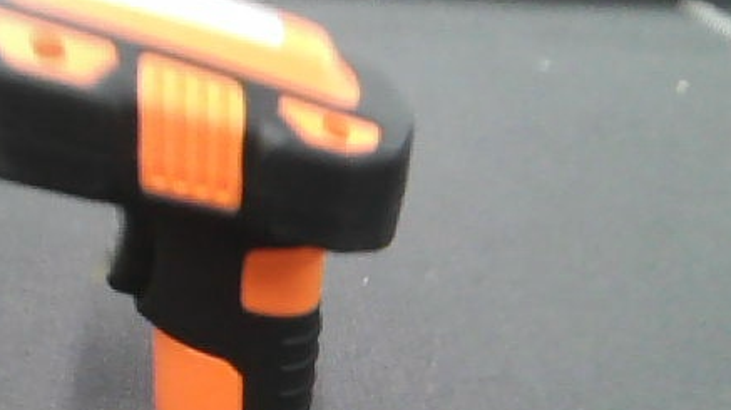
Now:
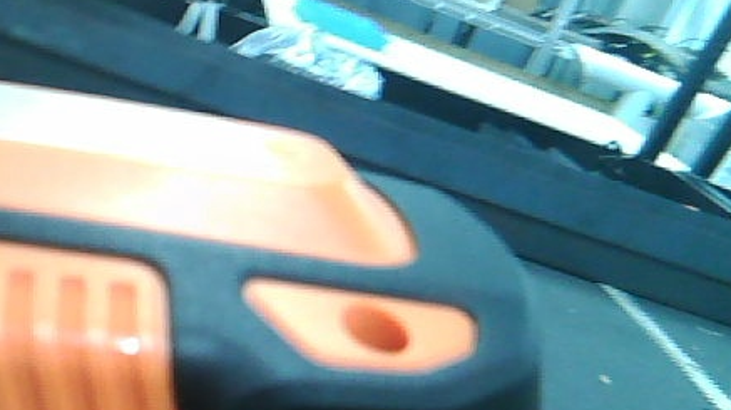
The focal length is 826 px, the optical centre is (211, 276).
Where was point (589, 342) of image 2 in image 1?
[663, 58]
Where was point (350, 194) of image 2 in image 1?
moved
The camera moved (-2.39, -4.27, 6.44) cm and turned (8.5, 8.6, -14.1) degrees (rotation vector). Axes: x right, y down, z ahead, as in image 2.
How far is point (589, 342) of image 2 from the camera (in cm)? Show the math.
Same point in image 1: (663, 58)
Lens distortion: small
With the camera's turn undone = (663, 58) rotated by (-8.5, -8.6, 14.1) degrees = (529, 286)
Disparity in x = 529 - 589 = -60 px
Pixels from centre = 529 - 211 = 318 px
Depth = (focal length * move right - pixels from centre * move ahead) / disparity = (826 * (-2.39) - 318 * 6.44) / (-60) = (-1974.14 - 2047.92) / (-60) = -4022.06 / (-60) = 67.0 cm
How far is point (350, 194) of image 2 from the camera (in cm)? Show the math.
Same point in image 1: it moved, so can't triangulate
Depth: about 8.3 cm
